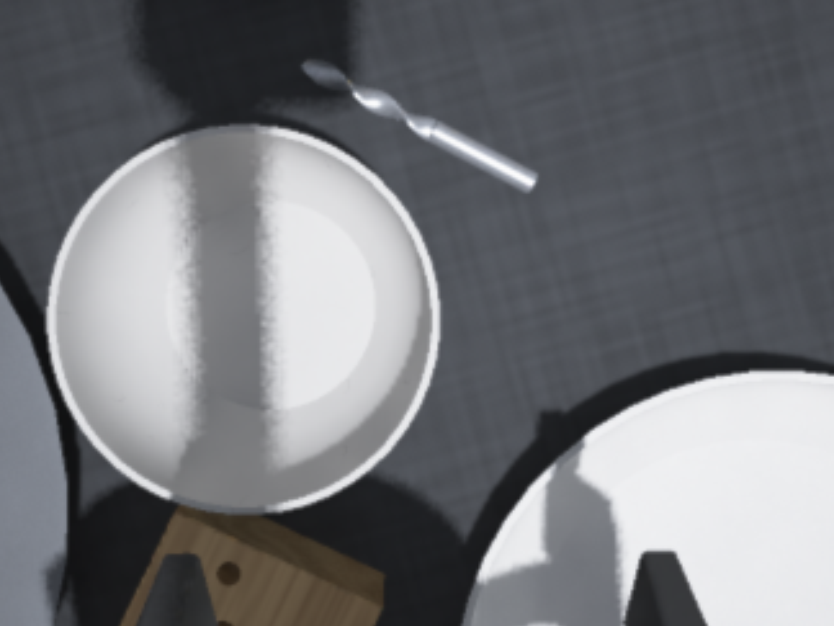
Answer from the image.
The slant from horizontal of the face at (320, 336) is 0°.
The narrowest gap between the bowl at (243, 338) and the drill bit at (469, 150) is 22 millimetres.
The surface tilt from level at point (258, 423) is 44°.
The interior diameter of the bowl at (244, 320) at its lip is 80 millimetres.
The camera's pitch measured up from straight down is 7°.
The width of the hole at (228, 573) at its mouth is 6 millimetres.
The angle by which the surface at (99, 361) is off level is 75°.
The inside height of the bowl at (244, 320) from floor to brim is 31 millimetres.
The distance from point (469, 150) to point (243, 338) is 75 millimetres.
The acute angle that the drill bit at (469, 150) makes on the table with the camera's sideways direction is 28°.
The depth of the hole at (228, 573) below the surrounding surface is 8 millimetres.
